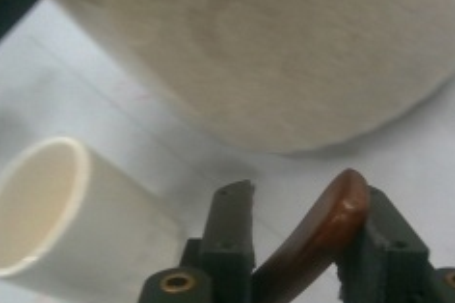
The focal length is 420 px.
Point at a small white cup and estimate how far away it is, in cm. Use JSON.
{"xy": [78, 234], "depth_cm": 15.4}
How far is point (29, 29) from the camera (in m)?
0.452
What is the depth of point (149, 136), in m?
0.269
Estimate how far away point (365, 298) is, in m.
0.082
